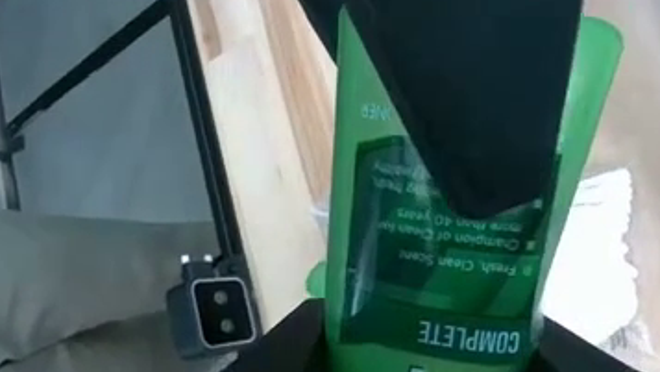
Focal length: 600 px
the depth at point x=246, y=49? about 43.4 centimeters
Depth of the green squeeze tube at x=455, y=271 from the viewer? about 7.7 centimeters
Length of the straight line joining point x=479, y=65 and the green squeeze tube at x=455, y=271? about 2.6 centimeters
How much more distant than point x=585, y=354 is point x=315, y=186? about 30.9 centimeters
distance point x=246, y=49 and point x=585, y=354 about 38.7 centimeters
Is point x=466, y=80 in front of point x=276, y=124, as seen from the camera? yes
